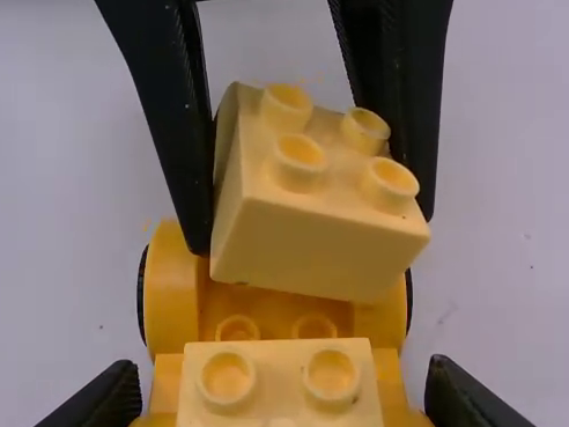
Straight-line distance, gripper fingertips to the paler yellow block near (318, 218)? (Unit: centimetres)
4.3 cm.

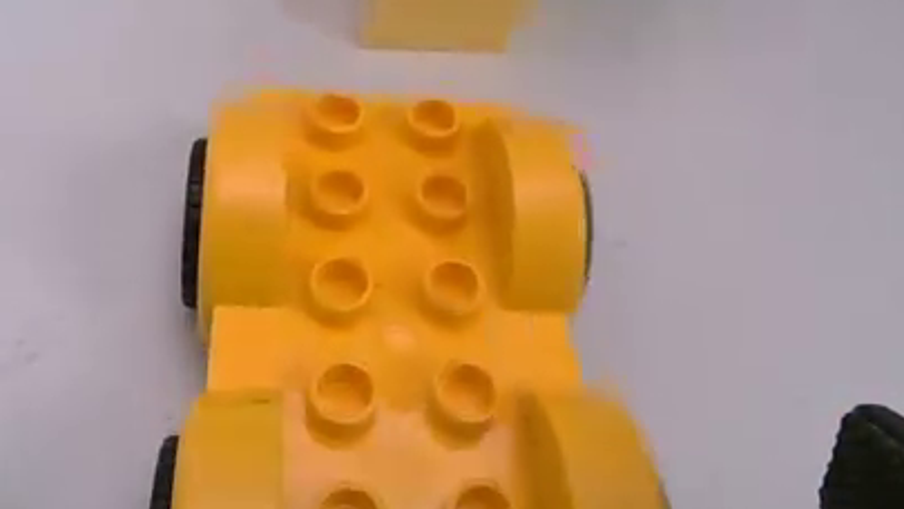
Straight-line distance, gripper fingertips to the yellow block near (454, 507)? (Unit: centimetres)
1.2 cm.

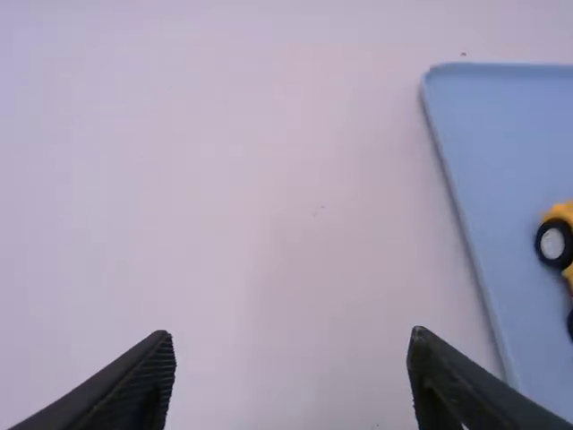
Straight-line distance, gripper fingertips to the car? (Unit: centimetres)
18.8 cm.

